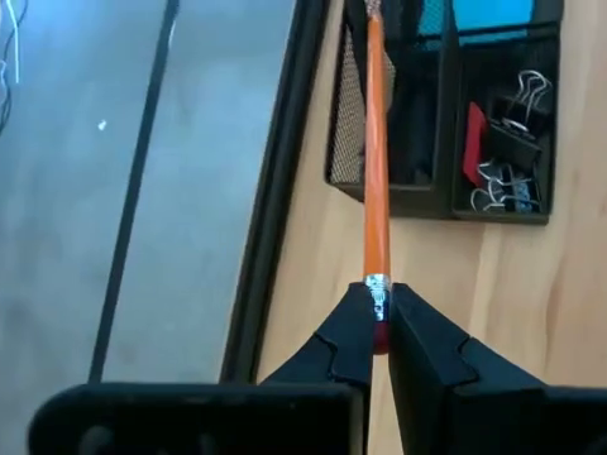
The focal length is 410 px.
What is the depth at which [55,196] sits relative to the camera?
1.944 m

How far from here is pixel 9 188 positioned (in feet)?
6.993

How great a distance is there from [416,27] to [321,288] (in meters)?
0.195

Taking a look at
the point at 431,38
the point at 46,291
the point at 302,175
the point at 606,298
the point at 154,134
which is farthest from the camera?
the point at 46,291

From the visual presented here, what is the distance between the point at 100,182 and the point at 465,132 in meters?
1.829

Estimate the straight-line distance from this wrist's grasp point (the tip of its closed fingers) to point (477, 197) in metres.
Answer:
0.161

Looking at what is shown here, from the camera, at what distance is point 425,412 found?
6.7 cm

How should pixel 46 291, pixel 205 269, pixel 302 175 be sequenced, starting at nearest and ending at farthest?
pixel 302 175
pixel 205 269
pixel 46 291

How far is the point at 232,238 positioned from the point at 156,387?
4.637 ft

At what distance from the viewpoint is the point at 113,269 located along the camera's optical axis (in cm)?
170.2

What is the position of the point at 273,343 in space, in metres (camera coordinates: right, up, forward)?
(-0.022, -0.088, 0.313)

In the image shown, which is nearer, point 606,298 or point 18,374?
point 606,298

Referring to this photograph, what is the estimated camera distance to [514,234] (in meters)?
0.241

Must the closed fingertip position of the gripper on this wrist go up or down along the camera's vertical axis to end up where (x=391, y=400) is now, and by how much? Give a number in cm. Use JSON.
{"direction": "down", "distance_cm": 9.4}

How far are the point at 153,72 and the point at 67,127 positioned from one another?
54.7 cm

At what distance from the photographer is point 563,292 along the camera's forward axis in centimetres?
22.4

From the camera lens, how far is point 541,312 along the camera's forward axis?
22.8 centimetres

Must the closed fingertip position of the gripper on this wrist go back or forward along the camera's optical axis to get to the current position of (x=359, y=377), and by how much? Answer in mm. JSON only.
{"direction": "back", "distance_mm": 49}

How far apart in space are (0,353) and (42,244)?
0.560 metres

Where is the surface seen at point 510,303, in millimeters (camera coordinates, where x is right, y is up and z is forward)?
(126, -47, 237)

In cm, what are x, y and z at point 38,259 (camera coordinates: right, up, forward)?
(-119.1, -14.7, 195.4)

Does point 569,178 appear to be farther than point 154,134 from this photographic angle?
No

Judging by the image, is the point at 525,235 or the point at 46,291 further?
the point at 46,291

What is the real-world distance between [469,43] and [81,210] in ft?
6.271

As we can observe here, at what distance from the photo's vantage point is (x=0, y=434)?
6.361 ft

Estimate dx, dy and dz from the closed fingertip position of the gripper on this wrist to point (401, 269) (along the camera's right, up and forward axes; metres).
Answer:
(0.046, -0.009, 0.165)

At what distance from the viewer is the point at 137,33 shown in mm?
1804
